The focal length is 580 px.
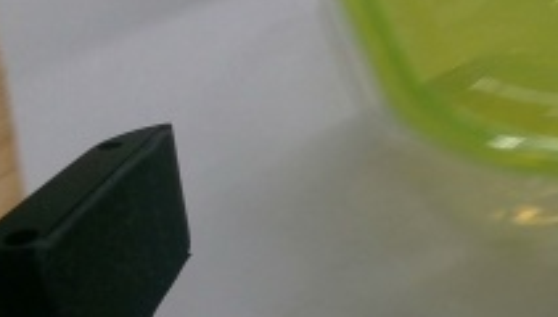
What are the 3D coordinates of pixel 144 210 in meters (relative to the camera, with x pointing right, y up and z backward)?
(-0.020, -0.008, -0.093)

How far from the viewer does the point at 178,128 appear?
201 millimetres

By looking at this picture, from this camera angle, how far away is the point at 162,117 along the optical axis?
0.674 ft

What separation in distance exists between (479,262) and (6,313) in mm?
120

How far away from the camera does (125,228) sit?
88 mm

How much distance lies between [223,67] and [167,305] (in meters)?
0.089

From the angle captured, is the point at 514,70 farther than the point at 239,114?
No

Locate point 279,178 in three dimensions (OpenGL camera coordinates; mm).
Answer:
(1, -6, -183)

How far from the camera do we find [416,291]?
15.4 cm

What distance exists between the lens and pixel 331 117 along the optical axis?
7.60 inches

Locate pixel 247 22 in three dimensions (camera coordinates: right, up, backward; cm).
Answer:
(-1.1, 5.2, -22.5)

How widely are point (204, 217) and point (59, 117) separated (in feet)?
0.229

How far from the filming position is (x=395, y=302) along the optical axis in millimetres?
153

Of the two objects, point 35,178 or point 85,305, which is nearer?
point 85,305

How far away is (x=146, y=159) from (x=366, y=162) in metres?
0.099

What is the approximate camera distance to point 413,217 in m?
0.167

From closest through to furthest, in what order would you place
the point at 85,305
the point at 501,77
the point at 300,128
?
the point at 85,305, the point at 501,77, the point at 300,128

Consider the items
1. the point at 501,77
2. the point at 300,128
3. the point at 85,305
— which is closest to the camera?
the point at 85,305

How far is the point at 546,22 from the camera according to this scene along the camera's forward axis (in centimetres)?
16.7

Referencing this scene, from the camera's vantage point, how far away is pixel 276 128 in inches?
7.64

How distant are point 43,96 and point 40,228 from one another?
157 millimetres

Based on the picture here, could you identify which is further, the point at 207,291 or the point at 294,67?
the point at 294,67
